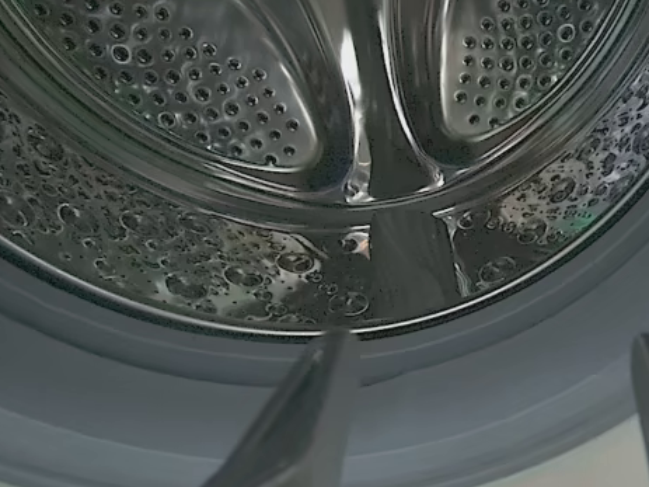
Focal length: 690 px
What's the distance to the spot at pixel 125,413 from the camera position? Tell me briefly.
Approximately 9 inches.
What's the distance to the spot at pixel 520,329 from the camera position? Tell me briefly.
Approximately 9 inches.
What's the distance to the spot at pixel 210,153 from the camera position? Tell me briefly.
Approximately 22 inches.
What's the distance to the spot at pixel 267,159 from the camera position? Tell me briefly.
Approximately 22 inches.
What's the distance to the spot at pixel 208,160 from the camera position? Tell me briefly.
Approximately 22 inches.
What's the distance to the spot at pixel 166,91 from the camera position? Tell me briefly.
Approximately 21 inches.
